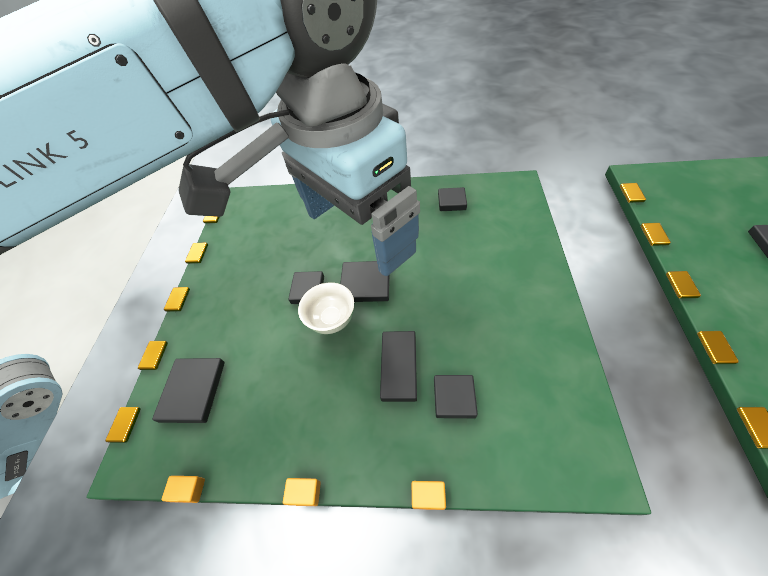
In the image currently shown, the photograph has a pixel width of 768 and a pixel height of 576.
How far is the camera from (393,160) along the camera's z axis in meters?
0.241

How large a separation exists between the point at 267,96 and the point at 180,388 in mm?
320

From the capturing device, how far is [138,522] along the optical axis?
336mm

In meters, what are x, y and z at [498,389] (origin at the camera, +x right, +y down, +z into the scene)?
(0.114, 0.101, 0.358)

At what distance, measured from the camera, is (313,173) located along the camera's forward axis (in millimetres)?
268

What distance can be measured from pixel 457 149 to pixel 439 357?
1.295ft

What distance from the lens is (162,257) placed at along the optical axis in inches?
20.94

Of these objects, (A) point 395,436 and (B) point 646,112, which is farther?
(B) point 646,112

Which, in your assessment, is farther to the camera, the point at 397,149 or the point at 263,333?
the point at 263,333

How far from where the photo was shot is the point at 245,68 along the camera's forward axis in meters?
0.171

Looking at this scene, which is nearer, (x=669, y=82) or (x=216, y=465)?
(x=216, y=465)

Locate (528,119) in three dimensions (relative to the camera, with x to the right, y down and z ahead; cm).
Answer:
(26.1, -30.4, 64.6)

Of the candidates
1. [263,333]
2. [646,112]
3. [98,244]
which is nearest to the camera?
[263,333]

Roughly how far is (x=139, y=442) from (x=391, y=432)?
0.254 metres

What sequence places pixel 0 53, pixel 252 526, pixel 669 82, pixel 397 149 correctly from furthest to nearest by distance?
pixel 669 82, pixel 252 526, pixel 397 149, pixel 0 53

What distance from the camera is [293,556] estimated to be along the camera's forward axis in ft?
1.017

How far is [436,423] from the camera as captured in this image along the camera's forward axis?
1.131 feet

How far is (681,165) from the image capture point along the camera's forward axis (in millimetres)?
517

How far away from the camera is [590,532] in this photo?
30.1 centimetres

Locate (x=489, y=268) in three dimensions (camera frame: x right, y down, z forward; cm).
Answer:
(13.1, -2.4, 44.4)

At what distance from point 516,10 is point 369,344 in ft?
3.299

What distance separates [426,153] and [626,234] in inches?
12.91

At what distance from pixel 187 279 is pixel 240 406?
206mm
